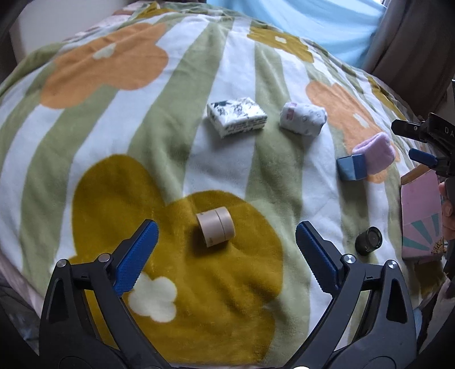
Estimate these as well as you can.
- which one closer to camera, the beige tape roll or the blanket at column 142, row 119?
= beige tape roll
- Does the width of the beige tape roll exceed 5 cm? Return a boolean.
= False
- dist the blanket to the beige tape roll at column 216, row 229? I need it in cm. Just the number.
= 15.6
